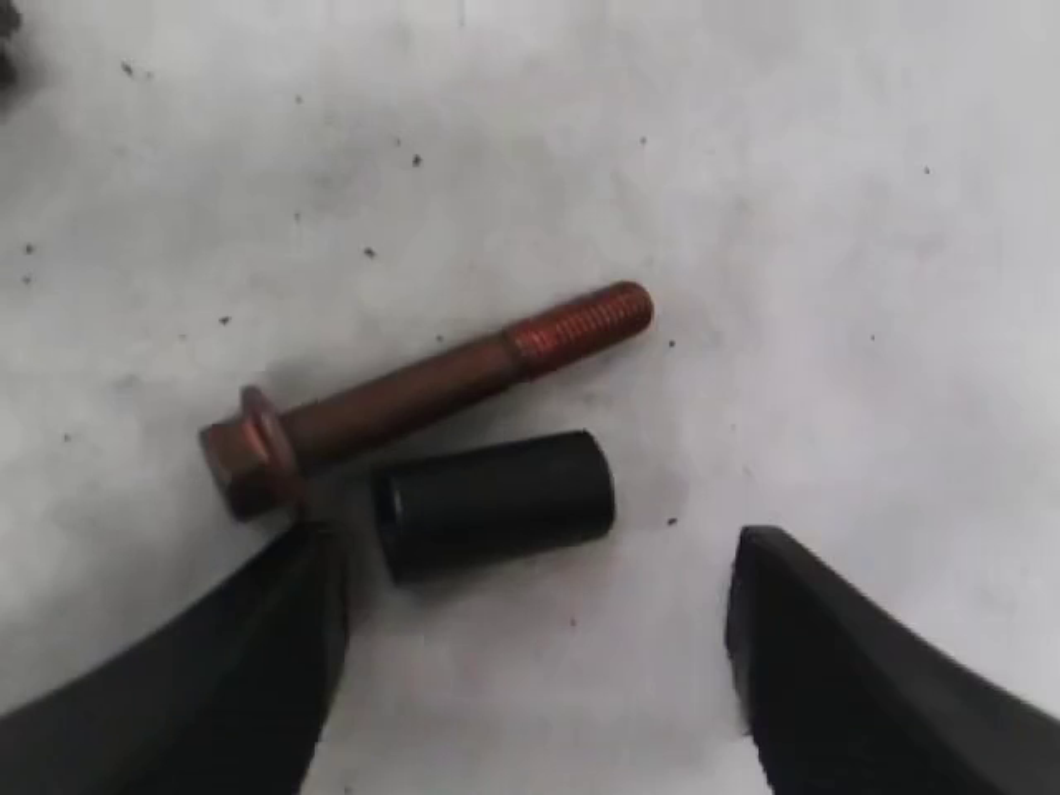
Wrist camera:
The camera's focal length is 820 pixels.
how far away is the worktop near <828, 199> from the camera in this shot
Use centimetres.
16.6
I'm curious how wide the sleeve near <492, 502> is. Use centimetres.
1.7
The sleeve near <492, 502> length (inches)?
1.4
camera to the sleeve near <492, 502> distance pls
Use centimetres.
12.1
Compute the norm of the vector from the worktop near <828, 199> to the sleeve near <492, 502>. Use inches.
3.8
